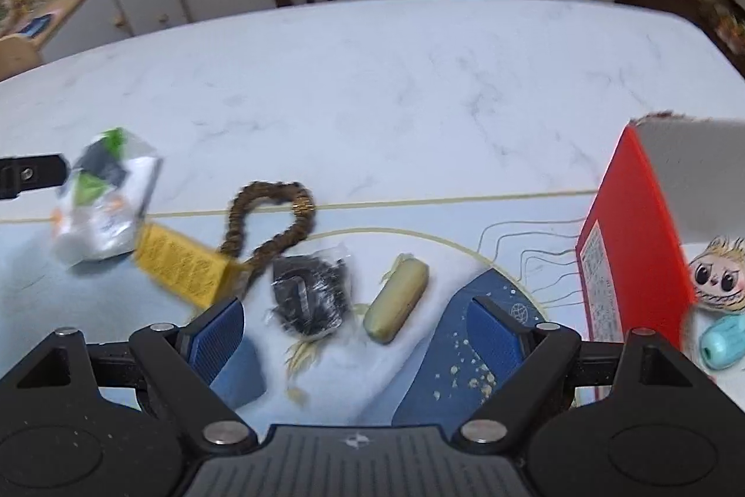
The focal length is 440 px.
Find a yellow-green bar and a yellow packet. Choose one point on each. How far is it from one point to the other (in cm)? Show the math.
Yellow-green bar: at (398, 294), depth: about 23.8 cm
Yellow packet: at (184, 268), depth: about 24.9 cm
Offset across the image: about 12.7 cm
Depth offset = 24.9 - 23.8 = 1.1 cm
Total distance = sqrt(offset across the image^2 + depth offset^2) = sqrt(12.7^2 + 1.1^2) = 12.7 cm
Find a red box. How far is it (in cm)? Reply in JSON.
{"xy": [636, 241], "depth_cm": 16.7}
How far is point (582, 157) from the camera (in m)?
0.300
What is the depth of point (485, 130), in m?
0.330
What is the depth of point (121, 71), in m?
0.479
